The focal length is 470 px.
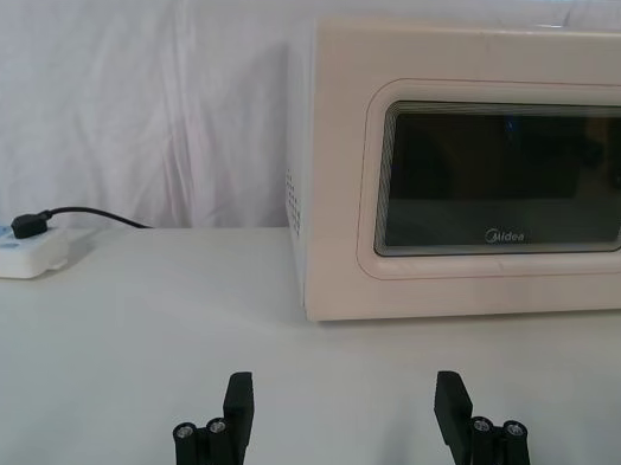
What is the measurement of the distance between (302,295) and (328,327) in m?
0.039

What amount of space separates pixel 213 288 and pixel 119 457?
0.693ft

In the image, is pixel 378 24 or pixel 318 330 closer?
pixel 378 24

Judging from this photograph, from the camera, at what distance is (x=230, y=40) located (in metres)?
0.604

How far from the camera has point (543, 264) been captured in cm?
40.4

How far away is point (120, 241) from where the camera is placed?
574 mm

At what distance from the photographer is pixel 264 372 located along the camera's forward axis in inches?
14.06

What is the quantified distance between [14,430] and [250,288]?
230 millimetres

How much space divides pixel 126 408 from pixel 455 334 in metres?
0.267

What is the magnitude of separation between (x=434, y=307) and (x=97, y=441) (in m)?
0.273

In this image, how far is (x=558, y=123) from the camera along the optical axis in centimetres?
35.8

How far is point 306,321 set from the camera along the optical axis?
0.424 m

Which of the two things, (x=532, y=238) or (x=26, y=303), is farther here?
(x=26, y=303)

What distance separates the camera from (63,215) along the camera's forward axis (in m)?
0.656

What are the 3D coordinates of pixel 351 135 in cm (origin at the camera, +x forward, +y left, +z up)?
(33.7, -2.9, 7.0)

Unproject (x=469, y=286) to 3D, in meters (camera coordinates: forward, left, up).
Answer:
(0.403, -0.137, -0.047)

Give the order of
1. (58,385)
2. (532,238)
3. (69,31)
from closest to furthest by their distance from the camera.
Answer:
1. (58,385)
2. (532,238)
3. (69,31)

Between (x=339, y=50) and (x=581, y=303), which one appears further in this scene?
(x=581, y=303)

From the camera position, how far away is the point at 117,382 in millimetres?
344

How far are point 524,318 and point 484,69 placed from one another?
0.764ft

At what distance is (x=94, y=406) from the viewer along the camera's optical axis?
0.320m

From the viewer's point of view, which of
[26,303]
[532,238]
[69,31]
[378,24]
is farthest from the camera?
[69,31]

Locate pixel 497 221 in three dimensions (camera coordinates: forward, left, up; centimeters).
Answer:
(38.8, -15.5, 0.9)
